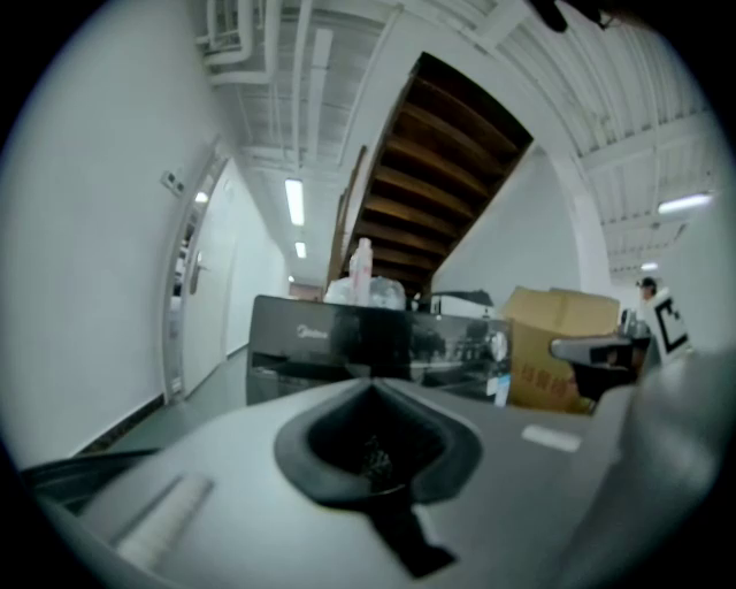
How far is the spot at pixel (x=321, y=327) from the spot at pixel (x=240, y=220)? (in cm)
That's roughly 221 centimetres.

Is the spot at pixel (x=282, y=201) in excess of 200 centimetres from the lens?
yes

Tell me the distance between the spot at pixel (x=311, y=211) and the spot at pixel (x=282, y=201). (in cm)
My estimate is 51 centimetres.

Which one is deeper in the image, the spot at pixel (x=320, y=206) or the spot at pixel (x=267, y=312)?
The spot at pixel (x=320, y=206), I'd say.

Which of the spot at pixel (x=311, y=211) or the spot at pixel (x=247, y=196) is the shorter distance from the camera?
Should be the spot at pixel (x=247, y=196).

Which one is less deep in the scene, the spot at pixel (x=321, y=327) or the spot at pixel (x=240, y=220)?
The spot at pixel (x=321, y=327), by the look of it.

Tell me the distance between the spot at pixel (x=320, y=206) and the spot at pixel (x=267, y=312). (in cm)
Around 283 centimetres, point to point.

